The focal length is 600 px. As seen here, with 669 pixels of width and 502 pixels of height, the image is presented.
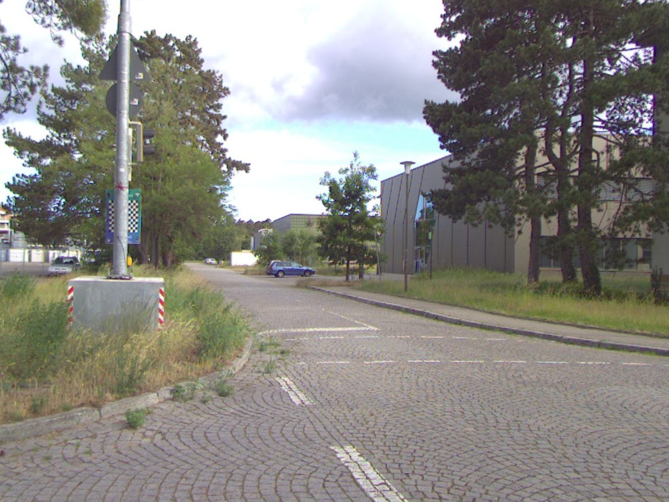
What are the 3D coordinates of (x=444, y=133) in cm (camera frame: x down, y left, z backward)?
(-543, -513, -2976)

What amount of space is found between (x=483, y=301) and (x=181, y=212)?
22.6 meters

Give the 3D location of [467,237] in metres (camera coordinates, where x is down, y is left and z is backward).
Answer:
(-1.02, -10.17, -48.87)

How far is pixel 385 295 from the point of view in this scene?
24168mm

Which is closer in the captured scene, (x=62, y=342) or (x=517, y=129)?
(x=62, y=342)

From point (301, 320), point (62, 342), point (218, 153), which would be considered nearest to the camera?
point (62, 342)

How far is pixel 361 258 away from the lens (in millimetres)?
36540

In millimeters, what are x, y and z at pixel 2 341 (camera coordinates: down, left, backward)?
(981, 3719, -6277)

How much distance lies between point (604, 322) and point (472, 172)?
12576mm

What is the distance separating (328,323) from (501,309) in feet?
20.2

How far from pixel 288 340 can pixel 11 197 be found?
3861 cm

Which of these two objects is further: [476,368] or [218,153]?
[218,153]

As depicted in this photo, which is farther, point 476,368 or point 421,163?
point 421,163

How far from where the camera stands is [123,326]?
319 inches

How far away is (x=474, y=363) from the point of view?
9253 millimetres

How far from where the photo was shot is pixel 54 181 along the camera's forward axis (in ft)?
126

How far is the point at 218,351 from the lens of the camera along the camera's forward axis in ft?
27.0

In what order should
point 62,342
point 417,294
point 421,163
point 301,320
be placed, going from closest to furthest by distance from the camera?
1. point 62,342
2. point 301,320
3. point 417,294
4. point 421,163

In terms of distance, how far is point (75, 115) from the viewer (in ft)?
139

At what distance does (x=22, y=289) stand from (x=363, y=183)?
2683cm

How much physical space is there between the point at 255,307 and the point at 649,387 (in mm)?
11977

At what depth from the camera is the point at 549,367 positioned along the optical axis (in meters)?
9.06

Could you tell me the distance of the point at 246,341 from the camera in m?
10.00
